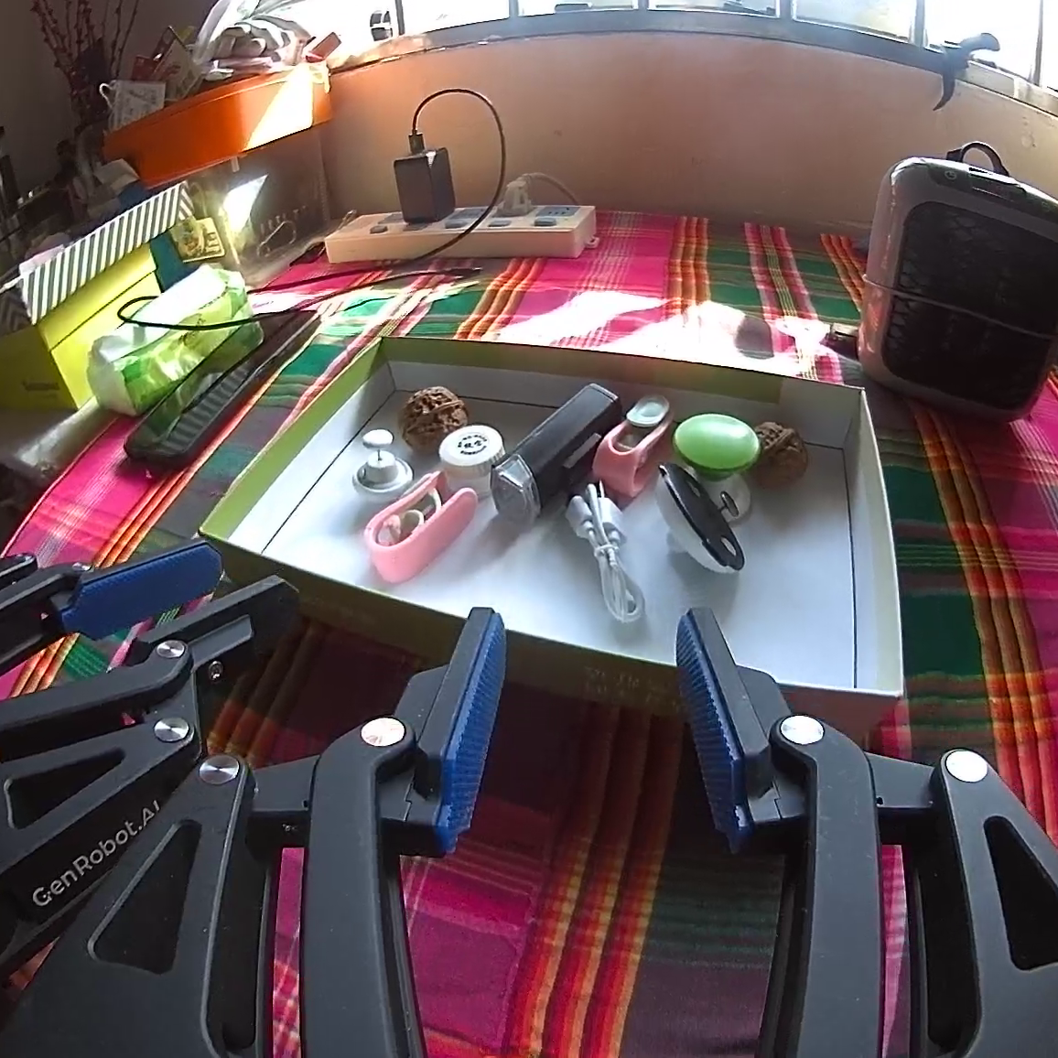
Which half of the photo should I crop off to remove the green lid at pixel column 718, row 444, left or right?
right
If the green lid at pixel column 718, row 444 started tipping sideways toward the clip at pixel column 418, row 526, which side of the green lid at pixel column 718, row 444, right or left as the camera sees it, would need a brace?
left
